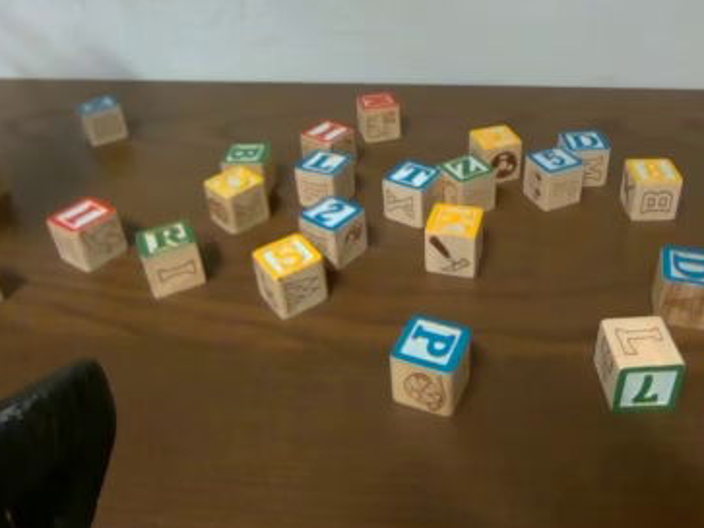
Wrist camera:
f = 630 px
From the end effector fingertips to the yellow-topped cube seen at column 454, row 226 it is 27.4 centimeters.
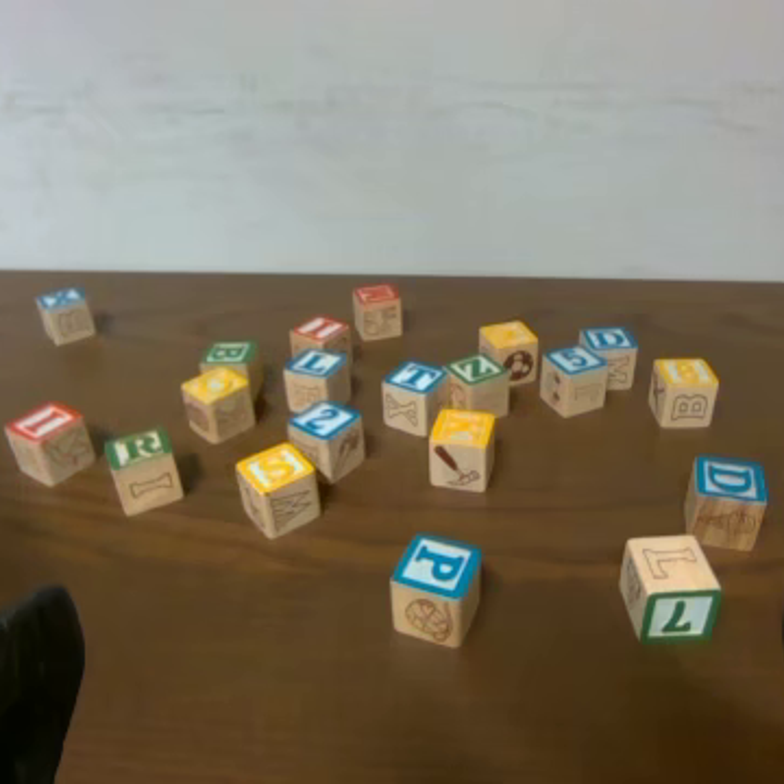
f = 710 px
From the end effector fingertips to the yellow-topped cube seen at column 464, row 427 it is 27.7 centimeters.
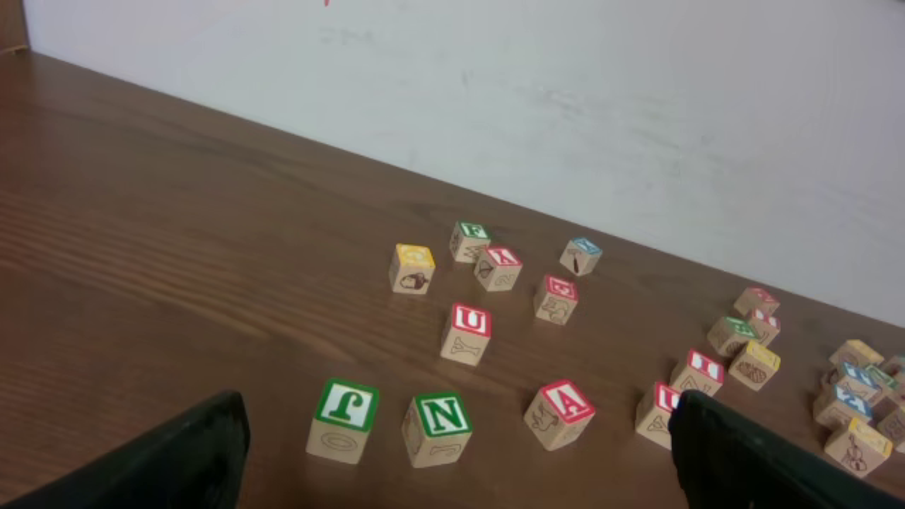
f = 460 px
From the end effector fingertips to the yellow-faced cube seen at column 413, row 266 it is 29.3 centimeters.
